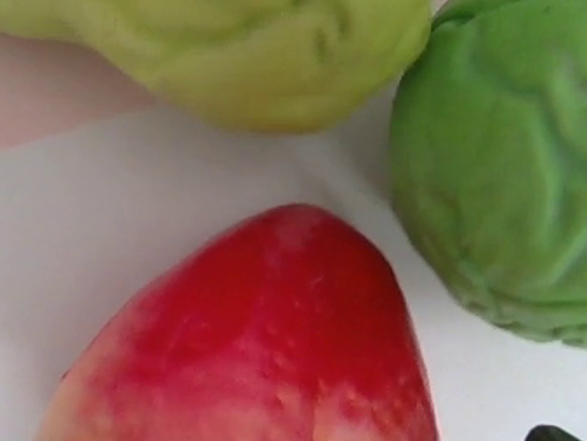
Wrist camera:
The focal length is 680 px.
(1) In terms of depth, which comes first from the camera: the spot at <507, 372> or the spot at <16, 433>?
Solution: The spot at <16, 433>.
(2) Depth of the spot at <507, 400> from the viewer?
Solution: 0.147 m.
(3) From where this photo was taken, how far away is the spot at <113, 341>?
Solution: 0.091 m.
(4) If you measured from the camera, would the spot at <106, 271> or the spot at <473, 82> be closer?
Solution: The spot at <473, 82>.
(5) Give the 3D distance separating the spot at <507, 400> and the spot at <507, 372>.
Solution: 0.006 m.
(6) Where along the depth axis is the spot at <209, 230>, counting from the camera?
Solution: 0.131 m.
